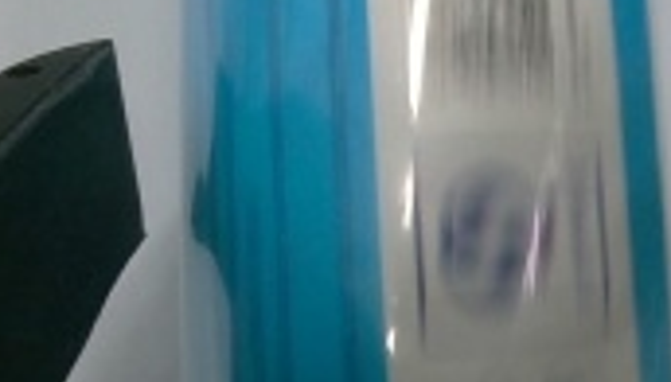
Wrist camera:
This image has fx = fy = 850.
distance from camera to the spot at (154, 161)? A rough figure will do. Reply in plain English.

Looks like 0.14 m.

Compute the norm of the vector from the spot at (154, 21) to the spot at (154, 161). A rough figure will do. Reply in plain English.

I get 0.02 m.

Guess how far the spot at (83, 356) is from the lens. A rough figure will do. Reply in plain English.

Estimated at 0.13 m.

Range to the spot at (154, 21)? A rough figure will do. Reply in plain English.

Maybe 0.14 m.

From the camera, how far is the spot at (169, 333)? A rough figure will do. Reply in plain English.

About 0.13 m.

